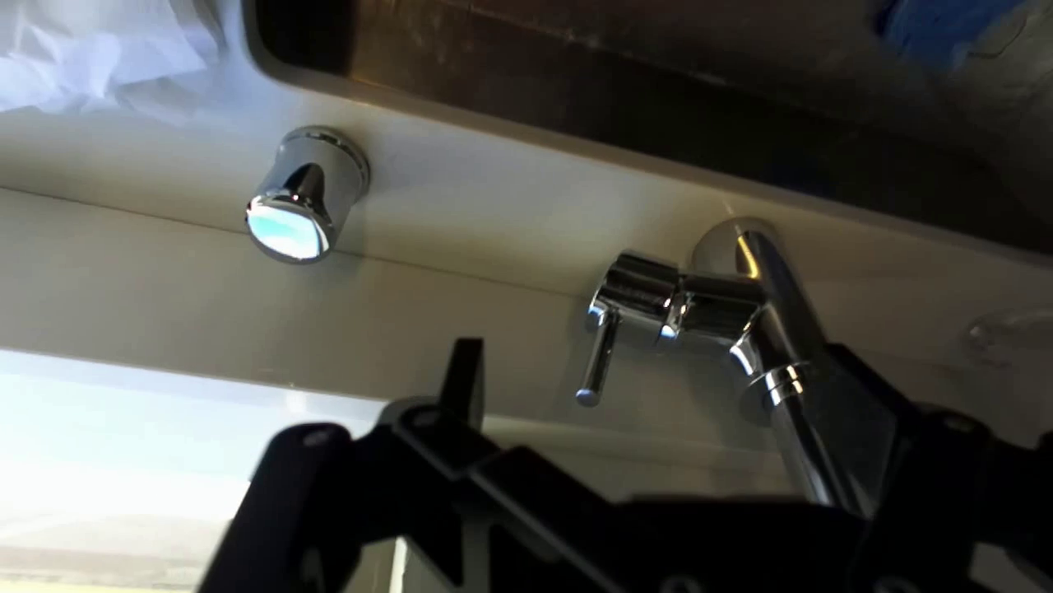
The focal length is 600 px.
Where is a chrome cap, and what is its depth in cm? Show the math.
Location: (308, 193)
Edges: (272, 257), (342, 134)
Span in pixels = √((342 - 272)² + (257 - 134)²) = 142 px
True span ≈ 7.2 cm
Depth = focal length · true span / span in pixels = 600 · 7.2 / 142 = 30.4 cm
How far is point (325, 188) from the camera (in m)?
0.287
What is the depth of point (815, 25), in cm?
44.7
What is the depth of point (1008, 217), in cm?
46.8
